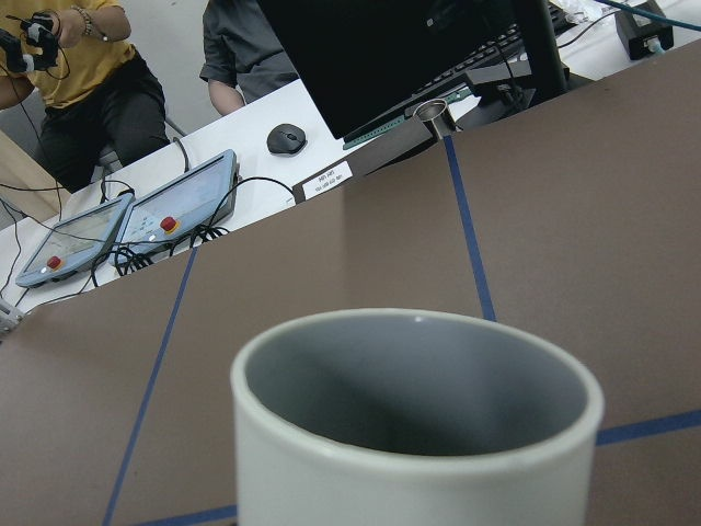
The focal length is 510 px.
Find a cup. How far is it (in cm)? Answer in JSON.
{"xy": [416, 422], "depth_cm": 15.3}
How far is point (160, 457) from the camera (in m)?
0.514
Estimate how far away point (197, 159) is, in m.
1.259
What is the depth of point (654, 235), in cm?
41.6
